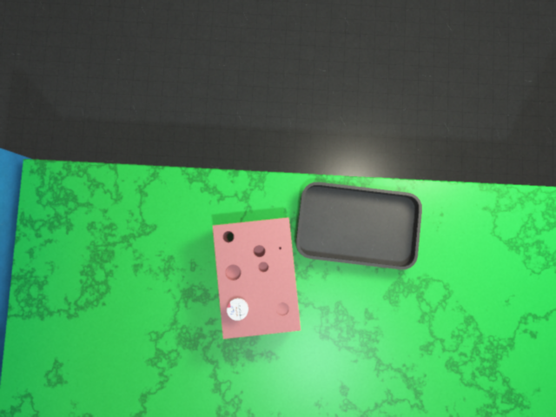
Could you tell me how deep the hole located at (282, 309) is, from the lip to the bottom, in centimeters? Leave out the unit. 0.5
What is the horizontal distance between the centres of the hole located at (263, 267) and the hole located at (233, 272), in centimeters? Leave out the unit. 5.7
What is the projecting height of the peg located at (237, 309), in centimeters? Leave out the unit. 1.3
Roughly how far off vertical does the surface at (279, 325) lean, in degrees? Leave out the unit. 90
